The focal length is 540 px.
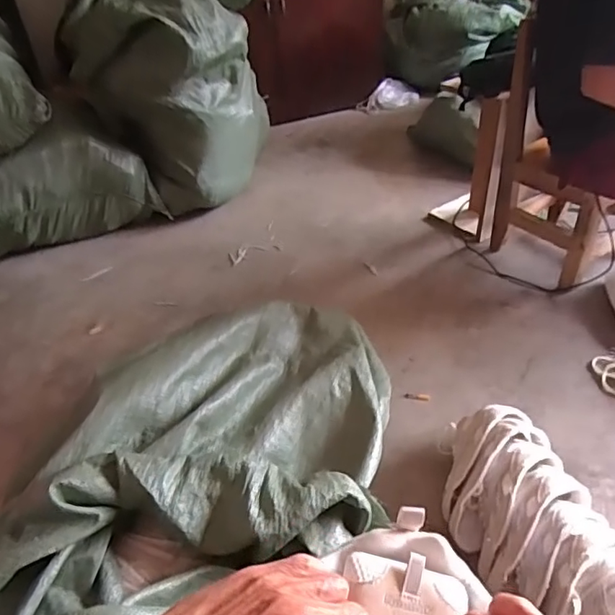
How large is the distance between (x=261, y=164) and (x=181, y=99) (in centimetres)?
54.9

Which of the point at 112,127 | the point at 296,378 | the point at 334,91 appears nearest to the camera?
the point at 296,378

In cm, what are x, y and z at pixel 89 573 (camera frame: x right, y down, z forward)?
(-29.5, 35.9, 71.0)

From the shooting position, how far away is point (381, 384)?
1054 mm

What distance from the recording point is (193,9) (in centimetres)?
150.4

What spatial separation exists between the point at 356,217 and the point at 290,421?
0.983m

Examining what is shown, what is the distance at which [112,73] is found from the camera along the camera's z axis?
5.067 ft

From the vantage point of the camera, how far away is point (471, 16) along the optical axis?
246.8 cm

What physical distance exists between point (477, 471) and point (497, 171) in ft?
2.841

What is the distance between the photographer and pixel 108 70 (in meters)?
1.538

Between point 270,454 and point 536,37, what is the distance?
1.033 metres

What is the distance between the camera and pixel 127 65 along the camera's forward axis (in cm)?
151.3

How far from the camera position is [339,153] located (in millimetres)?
2190

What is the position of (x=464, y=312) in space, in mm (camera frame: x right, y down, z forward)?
(388, 13, 1369)

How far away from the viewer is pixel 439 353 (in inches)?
49.73

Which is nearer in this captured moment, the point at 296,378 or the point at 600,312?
the point at 296,378

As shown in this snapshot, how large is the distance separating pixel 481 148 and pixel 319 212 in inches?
20.90

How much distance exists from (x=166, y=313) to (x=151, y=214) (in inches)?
19.11

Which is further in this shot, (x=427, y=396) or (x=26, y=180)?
(x=26, y=180)

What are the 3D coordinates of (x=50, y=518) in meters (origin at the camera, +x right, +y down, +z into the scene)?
(-0.352, 0.288, 0.721)

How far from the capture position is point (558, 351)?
4.049ft

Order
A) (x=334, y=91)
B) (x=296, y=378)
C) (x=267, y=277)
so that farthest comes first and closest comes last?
(x=334, y=91) > (x=267, y=277) > (x=296, y=378)

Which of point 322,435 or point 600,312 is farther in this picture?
point 600,312
